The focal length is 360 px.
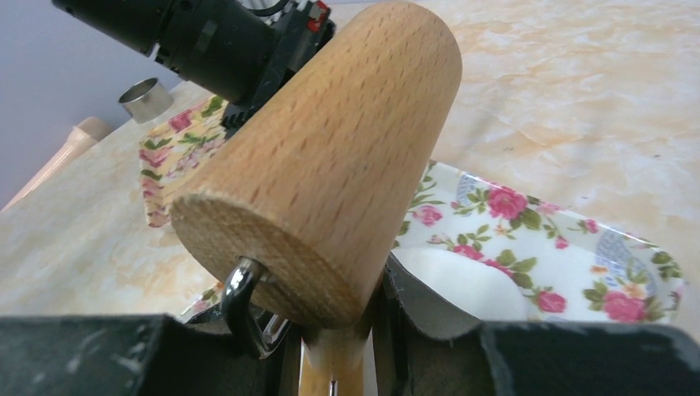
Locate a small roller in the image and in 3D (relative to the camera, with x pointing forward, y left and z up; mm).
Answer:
(330, 157), at (82, 5, 10)

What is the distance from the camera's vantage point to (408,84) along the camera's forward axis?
4.18 inches

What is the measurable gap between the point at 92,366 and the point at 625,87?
1.157 ft

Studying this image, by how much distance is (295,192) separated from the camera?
74mm

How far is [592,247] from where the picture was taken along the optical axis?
0.642 feet

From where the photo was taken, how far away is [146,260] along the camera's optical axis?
31.4cm

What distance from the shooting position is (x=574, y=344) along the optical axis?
0.033 metres

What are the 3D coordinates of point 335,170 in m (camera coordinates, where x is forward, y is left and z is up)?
(0.081, 0.003, 0.007)

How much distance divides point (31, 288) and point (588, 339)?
17.98 inches

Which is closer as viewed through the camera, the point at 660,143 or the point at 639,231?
the point at 639,231

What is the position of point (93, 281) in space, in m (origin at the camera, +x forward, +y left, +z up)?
(0.317, 0.230, -0.073)

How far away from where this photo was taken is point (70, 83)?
544 millimetres

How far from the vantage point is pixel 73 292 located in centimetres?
31.6

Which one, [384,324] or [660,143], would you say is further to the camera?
[660,143]

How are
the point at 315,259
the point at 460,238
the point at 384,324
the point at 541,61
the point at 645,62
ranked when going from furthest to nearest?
the point at 541,61 > the point at 645,62 > the point at 460,238 > the point at 384,324 > the point at 315,259

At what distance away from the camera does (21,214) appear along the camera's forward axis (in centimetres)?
46.0

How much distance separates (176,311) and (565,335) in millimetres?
282

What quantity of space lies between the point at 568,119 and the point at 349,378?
0.845 feet
